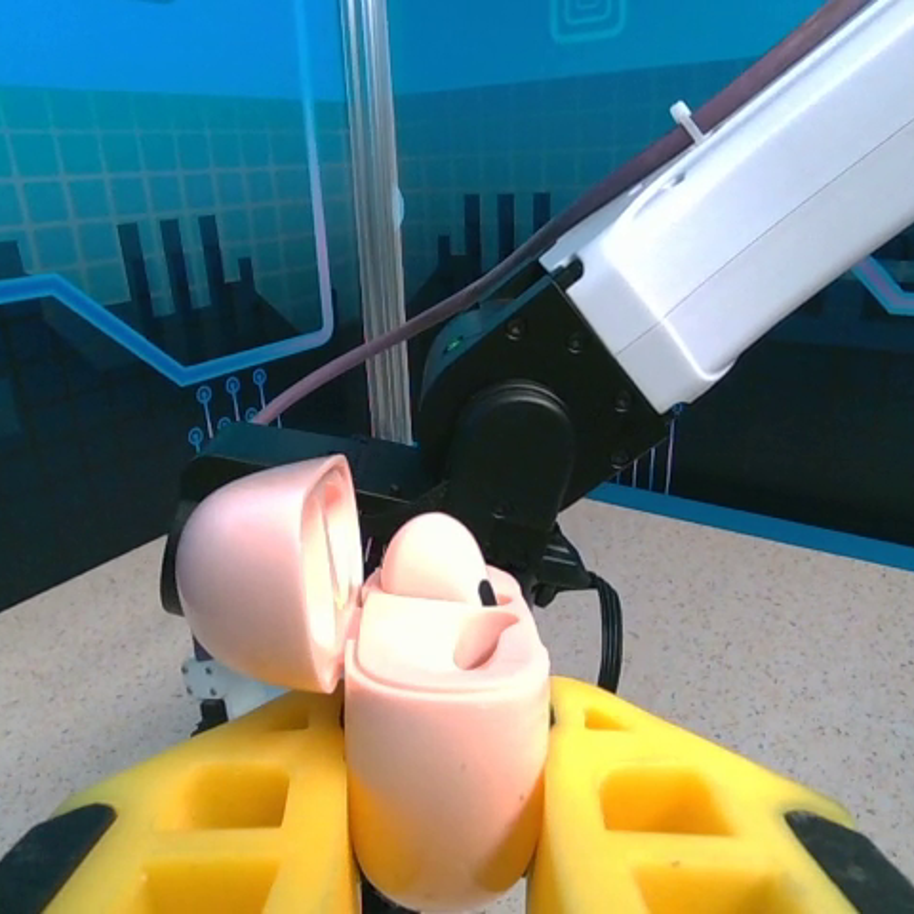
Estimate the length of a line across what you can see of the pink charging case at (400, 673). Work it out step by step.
Physical size ~ 4.5 cm
Edge pixels: (258, 473), (531, 856)
Apparent size = sqrt((531 - 258)**2 + (856 - 473)**2) = 470 px
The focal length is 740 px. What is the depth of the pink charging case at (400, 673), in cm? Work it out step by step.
Depth = focal length * physical size / apparent size = 740 * 4.5 / 470 = 7.1 cm
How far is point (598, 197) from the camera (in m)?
0.238
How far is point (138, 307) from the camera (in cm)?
67.4
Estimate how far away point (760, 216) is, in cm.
20.1
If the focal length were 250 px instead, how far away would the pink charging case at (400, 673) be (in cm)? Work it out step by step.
Depth = focal length * physical size / apparent size = 250 * 4.5 / 470 = 2.4 cm
